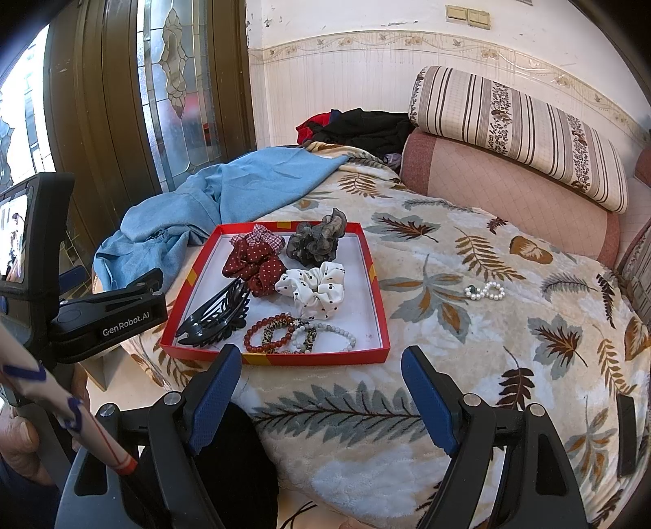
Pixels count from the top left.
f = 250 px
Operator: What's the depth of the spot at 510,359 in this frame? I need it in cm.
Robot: The depth is 25.3 centimeters.
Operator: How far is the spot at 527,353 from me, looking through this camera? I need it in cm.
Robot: Depth: 25.3 centimeters.
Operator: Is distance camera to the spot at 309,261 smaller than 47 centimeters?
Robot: yes
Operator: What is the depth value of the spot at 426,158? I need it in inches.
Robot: Somewhere near 24.8 inches.
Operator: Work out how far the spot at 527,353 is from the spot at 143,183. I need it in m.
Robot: It's about 1.272 meters.
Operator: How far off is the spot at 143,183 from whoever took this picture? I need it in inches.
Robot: Estimated at 31.1 inches.
